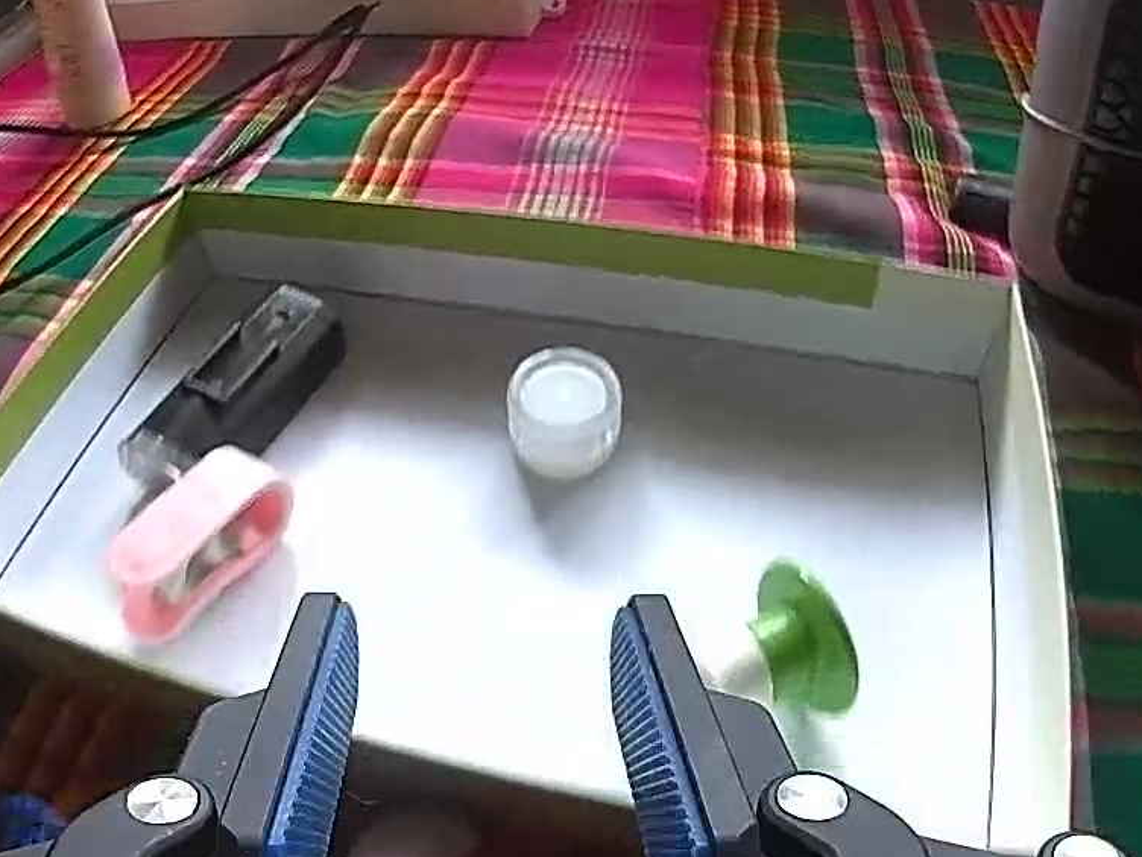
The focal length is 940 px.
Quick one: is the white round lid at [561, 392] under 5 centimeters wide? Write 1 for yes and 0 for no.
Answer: 1
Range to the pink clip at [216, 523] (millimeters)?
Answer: Roughly 195 millimeters.
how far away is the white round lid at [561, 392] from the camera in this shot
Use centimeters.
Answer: Roughly 22.1 centimeters.
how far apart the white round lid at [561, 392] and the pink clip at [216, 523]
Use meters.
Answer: Roughly 0.085 meters.
